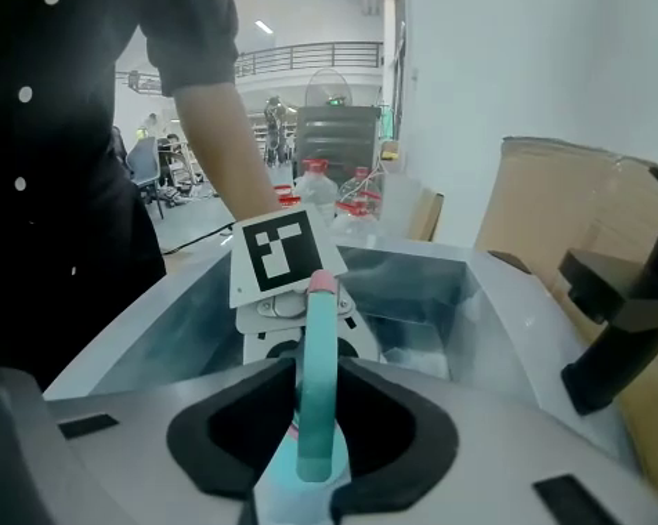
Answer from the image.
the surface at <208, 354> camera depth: 9.9 inches
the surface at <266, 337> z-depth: 6.9 inches
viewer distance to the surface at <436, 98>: 33.1 inches
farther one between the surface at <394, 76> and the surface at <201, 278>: the surface at <394, 76>
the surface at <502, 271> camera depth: 10.3 inches
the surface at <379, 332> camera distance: 13.1 inches
